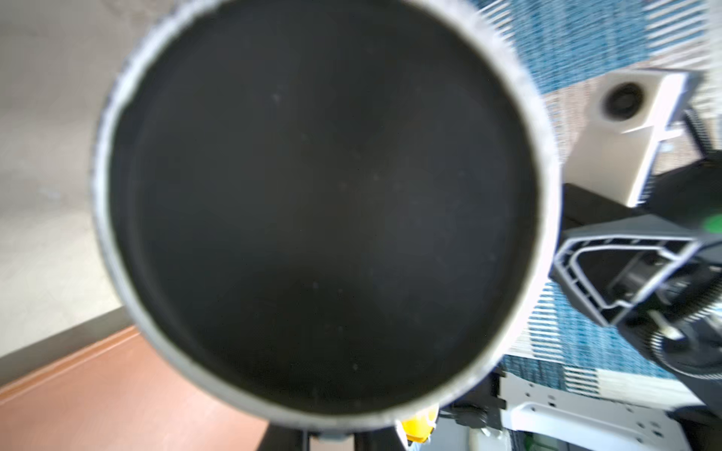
The distance between the lens and the surface at [583, 179] is 18.4 cm.
The surface at [605, 138] appears at a camera distance of 17.5 cm.
The camera sees the surface at [587, 416] at a depth of 35.0 cm.
The depth of the surface at [592, 162] exceeds that of the surface at [368, 400] by 11.4 cm.
The camera sees the surface at [122, 435] at a depth of 15.7 cm.
The photo places the surface at [520, 351] at a depth of 69.1 cm.
